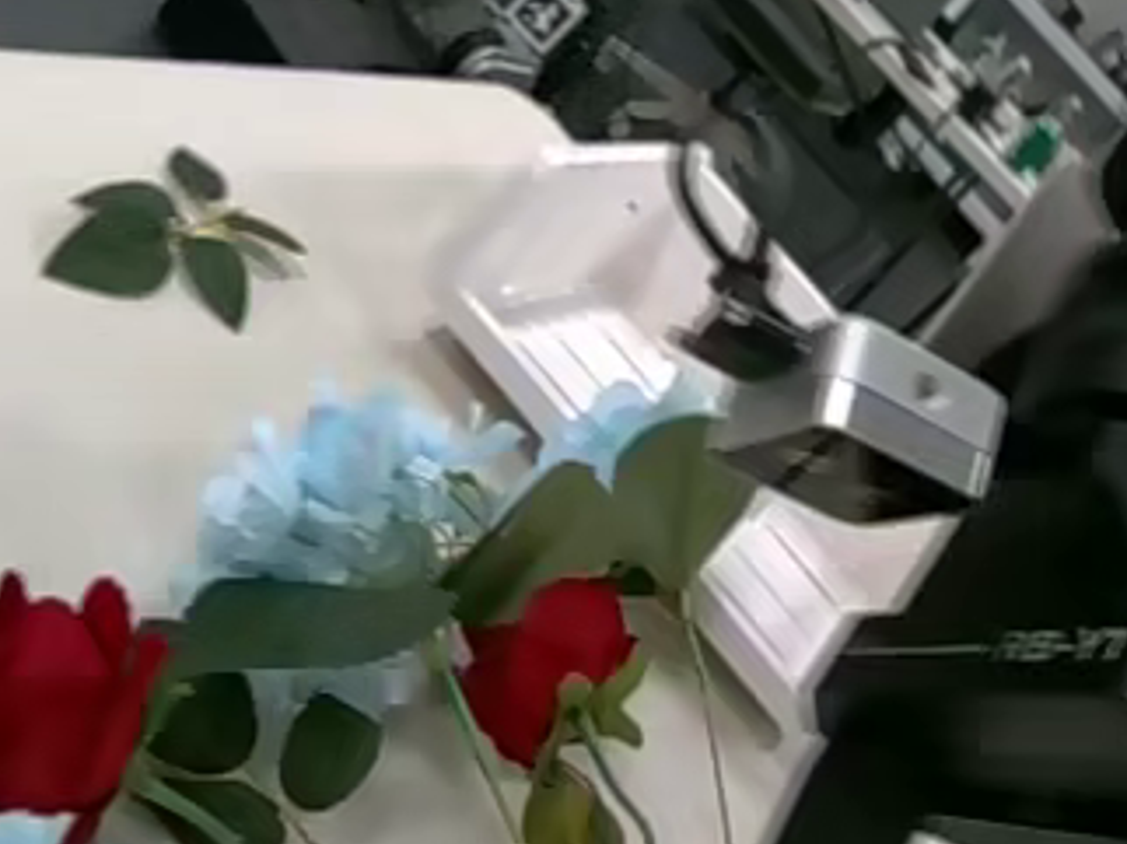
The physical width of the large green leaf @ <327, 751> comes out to twenty-nine millimetres.
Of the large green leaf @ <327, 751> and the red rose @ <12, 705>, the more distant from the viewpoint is the large green leaf.
